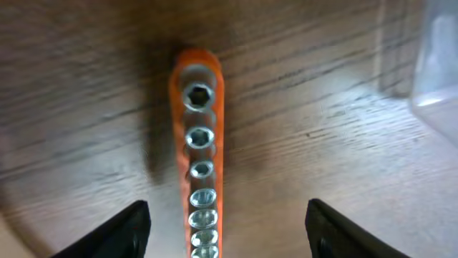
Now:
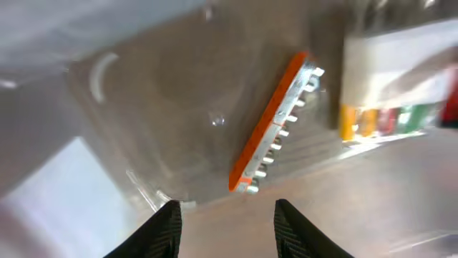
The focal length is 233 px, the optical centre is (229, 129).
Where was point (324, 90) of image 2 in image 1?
out of view
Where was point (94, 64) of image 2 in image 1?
out of view
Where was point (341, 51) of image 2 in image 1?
out of view
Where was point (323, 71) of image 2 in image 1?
out of view
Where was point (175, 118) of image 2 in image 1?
out of view
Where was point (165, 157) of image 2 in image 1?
out of view
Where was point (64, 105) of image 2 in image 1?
out of view
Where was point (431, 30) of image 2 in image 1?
out of view
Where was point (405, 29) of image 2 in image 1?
out of view
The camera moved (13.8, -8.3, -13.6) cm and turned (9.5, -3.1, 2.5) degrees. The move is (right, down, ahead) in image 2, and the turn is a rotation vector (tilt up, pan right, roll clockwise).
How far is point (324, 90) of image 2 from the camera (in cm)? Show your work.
Same point in image 1: out of view, so can't triangulate
Depth ≈ 18.9 cm
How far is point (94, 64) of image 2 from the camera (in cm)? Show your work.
Same point in image 1: out of view, so can't triangulate
Depth ≈ 16.5 cm
